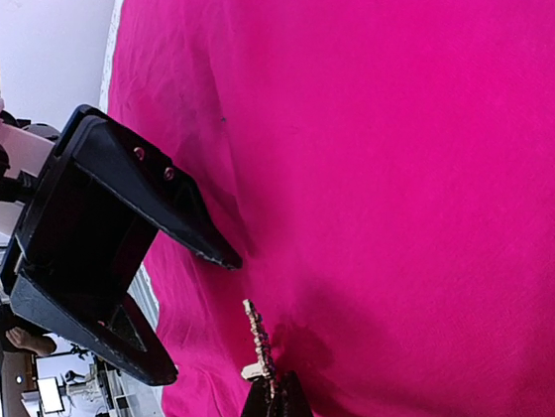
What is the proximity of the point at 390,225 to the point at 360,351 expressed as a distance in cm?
3.7

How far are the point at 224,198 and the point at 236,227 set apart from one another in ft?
0.05

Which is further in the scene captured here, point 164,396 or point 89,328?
point 164,396

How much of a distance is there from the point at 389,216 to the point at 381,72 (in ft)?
0.12

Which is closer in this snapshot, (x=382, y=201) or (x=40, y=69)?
(x=382, y=201)

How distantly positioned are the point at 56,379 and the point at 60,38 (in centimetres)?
371.4

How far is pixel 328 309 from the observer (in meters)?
0.10

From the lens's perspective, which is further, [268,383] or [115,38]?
[115,38]

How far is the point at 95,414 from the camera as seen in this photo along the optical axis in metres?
2.82

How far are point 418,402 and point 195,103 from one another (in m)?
0.17

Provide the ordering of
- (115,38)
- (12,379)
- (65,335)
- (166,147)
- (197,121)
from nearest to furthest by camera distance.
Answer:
(65,335)
(197,121)
(166,147)
(115,38)
(12,379)

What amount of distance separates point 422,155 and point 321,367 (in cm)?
7.1

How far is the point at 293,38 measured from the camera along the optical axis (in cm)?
10.4

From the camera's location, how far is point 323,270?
0.321 ft

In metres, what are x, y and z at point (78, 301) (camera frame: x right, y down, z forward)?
(-0.087, 0.041, 0.127)

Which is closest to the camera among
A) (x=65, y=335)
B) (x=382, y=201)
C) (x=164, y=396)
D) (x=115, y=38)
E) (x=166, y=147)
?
(x=382, y=201)

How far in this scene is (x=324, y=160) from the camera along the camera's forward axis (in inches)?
3.80

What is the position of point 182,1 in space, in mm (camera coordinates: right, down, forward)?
(-62, -137, 190)

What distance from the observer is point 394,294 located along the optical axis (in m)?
0.08

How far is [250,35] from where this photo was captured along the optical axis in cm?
12.6

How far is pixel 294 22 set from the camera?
0.338 feet

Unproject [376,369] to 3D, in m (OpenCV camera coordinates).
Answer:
(0.027, 0.043, 0.082)

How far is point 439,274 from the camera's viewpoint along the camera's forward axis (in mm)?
68
